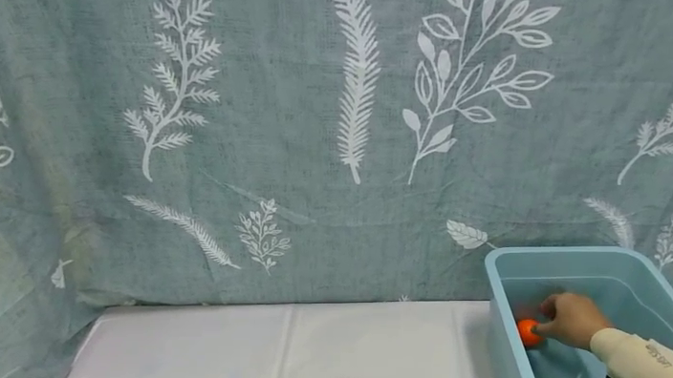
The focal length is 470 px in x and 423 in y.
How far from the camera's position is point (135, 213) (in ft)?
2.203

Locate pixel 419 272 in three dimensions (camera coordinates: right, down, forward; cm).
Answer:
(13.3, 14.8, 73.7)

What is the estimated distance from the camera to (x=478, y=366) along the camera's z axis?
657 millimetres

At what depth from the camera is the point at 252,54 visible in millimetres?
541

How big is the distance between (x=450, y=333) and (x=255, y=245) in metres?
0.334

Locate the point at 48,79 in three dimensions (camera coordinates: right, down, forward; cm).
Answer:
(-31.5, -13.4, 57.8)

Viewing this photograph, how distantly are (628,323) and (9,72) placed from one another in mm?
828

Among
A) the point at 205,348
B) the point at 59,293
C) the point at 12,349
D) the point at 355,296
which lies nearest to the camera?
the point at 12,349

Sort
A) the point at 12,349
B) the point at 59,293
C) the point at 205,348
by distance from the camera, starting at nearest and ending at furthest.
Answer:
the point at 12,349 → the point at 59,293 → the point at 205,348

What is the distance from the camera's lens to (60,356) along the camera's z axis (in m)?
0.655

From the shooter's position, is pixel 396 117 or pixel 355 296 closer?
pixel 396 117

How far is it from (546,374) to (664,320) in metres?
0.186

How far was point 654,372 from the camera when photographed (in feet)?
1.345

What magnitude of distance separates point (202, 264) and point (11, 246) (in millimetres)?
238

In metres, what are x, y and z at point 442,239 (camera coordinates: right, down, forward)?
(0.159, 0.084, 0.697)

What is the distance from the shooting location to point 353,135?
1.921 feet

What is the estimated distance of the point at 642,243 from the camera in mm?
689

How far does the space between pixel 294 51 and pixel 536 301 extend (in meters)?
0.506

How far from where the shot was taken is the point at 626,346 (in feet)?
1.473

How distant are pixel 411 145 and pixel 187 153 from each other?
0.281 meters

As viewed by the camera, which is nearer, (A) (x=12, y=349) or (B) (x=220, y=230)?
(A) (x=12, y=349)

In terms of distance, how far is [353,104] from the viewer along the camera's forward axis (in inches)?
22.19
